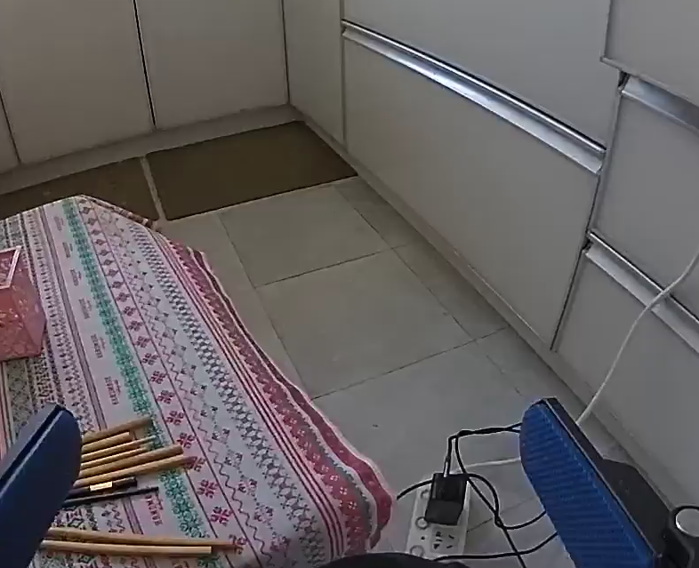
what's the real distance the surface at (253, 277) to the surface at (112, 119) 71.0 cm
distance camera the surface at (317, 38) 124.3 cm
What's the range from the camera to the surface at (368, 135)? 117.8 cm
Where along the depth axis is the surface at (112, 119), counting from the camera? 137.1 cm
